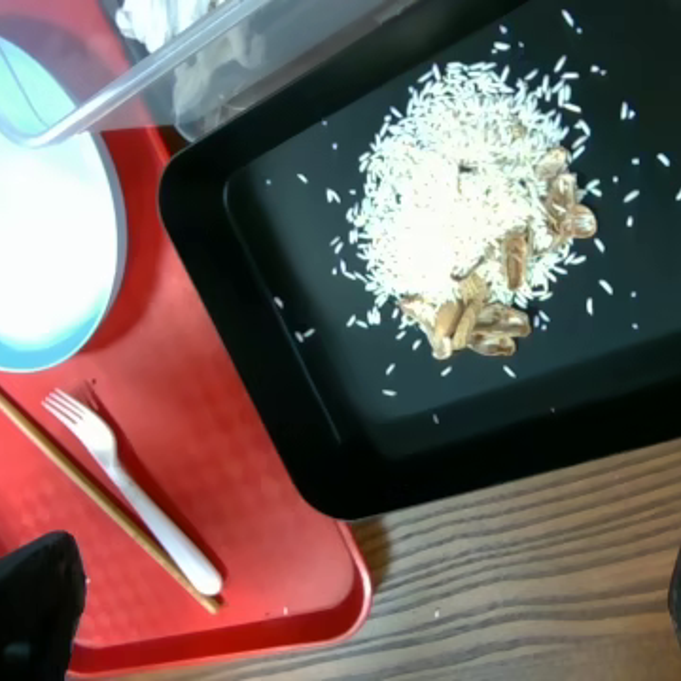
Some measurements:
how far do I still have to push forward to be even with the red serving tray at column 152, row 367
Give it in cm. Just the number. 24.2
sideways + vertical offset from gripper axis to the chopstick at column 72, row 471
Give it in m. left 0.195, then down 0.167
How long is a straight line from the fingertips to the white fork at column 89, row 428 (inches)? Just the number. 13.0
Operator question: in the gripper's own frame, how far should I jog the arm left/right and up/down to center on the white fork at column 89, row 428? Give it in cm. left 17.7, then down 13.4
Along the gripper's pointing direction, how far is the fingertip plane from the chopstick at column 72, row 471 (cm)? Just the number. 24.6
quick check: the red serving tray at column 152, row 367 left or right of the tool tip left
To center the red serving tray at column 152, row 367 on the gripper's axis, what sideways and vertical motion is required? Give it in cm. left 13.1, then down 9.1
